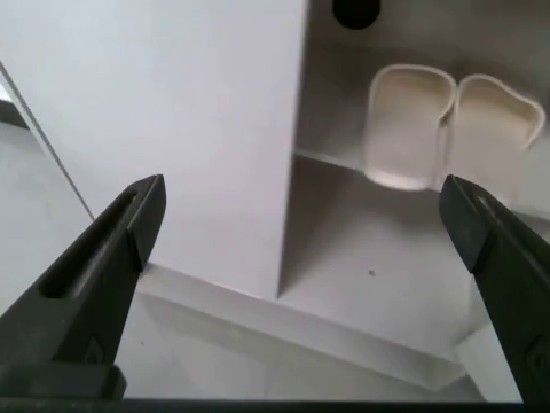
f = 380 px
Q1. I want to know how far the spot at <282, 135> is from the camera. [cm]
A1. 31.8 centimetres

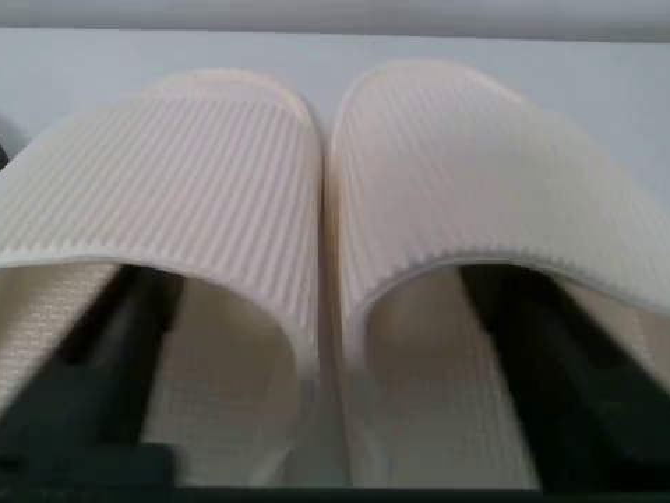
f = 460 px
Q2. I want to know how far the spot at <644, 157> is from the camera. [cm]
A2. 23.8 centimetres

